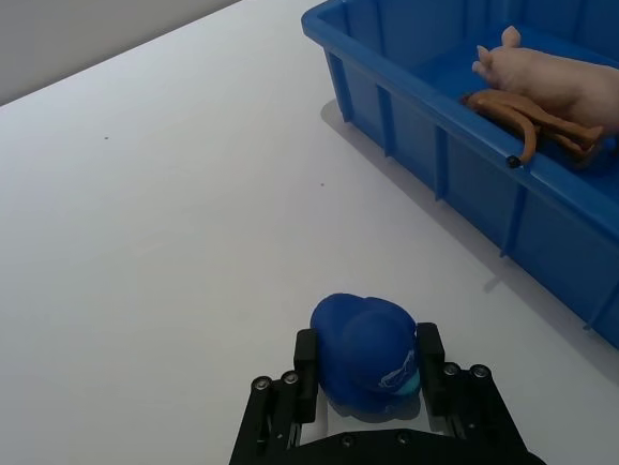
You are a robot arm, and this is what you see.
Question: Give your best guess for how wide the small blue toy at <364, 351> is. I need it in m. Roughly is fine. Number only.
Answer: 0.04

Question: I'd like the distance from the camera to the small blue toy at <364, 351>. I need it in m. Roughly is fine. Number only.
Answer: 0.15

